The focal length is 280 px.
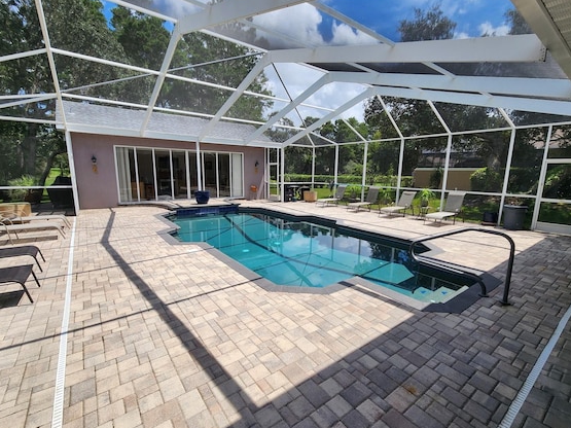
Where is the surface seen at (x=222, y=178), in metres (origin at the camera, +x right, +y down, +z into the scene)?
(-3.39, -1.90, 15.47)

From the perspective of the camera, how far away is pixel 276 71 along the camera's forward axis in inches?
349

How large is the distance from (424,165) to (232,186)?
9551 millimetres

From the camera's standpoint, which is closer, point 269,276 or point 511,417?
point 511,417

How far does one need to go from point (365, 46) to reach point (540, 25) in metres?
3.37

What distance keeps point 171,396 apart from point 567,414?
3021mm

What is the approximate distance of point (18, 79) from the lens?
7.28 metres

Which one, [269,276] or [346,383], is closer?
[346,383]

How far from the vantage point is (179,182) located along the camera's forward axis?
14.4 m

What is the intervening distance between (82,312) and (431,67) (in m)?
7.31

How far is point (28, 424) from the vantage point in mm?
1972

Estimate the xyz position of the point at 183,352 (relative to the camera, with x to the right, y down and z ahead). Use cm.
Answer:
(-100, 137, 277)

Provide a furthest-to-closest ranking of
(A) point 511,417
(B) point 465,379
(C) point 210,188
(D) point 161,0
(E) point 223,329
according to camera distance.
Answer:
(C) point 210,188
(D) point 161,0
(E) point 223,329
(B) point 465,379
(A) point 511,417

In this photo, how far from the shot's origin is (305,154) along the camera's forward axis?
17.0 m

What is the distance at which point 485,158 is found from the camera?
32.5 ft

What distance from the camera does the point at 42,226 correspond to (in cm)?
707

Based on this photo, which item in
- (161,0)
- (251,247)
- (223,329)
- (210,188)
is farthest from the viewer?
(210,188)

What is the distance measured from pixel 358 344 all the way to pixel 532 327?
2168 mm

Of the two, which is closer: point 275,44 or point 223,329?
point 223,329

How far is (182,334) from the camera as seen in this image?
10.0ft

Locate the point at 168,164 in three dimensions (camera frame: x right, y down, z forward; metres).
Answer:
(-5.71, -2.41, 13.96)

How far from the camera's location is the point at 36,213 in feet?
32.9

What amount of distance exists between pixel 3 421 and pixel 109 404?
684 mm
